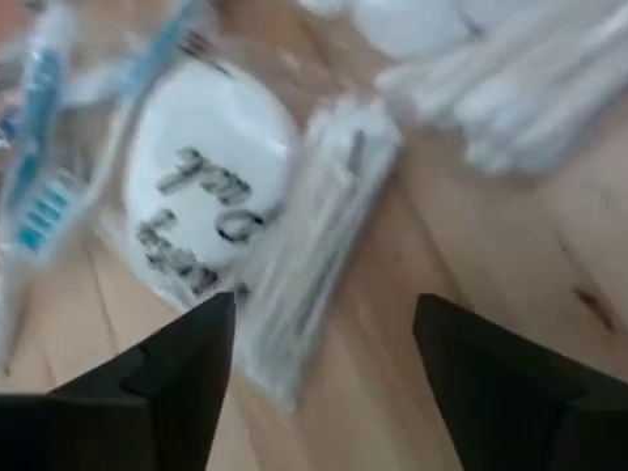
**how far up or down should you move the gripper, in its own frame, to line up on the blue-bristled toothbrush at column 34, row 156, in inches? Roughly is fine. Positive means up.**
1

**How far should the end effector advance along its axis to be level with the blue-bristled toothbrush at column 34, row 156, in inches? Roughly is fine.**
3

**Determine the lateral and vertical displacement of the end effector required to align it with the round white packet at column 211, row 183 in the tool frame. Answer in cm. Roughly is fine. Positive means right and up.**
(-3, 3)

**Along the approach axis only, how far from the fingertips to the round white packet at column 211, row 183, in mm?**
23

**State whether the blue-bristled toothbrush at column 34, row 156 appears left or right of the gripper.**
left

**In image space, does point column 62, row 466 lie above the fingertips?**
no

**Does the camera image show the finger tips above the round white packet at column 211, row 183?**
no

